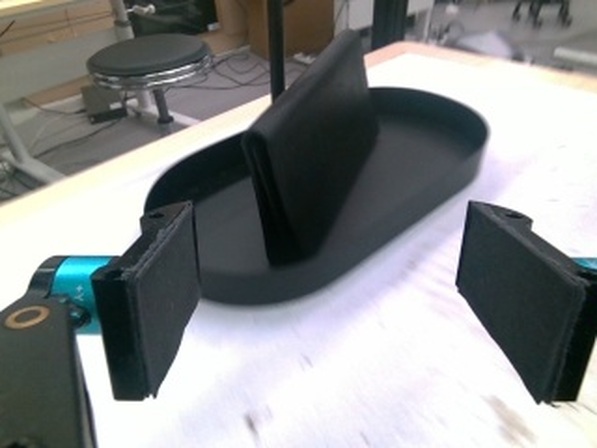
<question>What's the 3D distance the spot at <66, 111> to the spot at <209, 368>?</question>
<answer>Best guess: 92.8 inches.</answer>
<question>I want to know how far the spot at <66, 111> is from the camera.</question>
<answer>Looks like 83.7 inches.</answer>
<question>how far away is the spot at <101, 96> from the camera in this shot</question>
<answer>About 80.9 inches.</answer>
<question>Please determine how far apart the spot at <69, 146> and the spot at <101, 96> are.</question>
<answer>That's roughly 15.3 inches.</answer>
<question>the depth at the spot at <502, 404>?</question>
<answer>The spot at <502, 404> sits about 7.4 inches away.</answer>
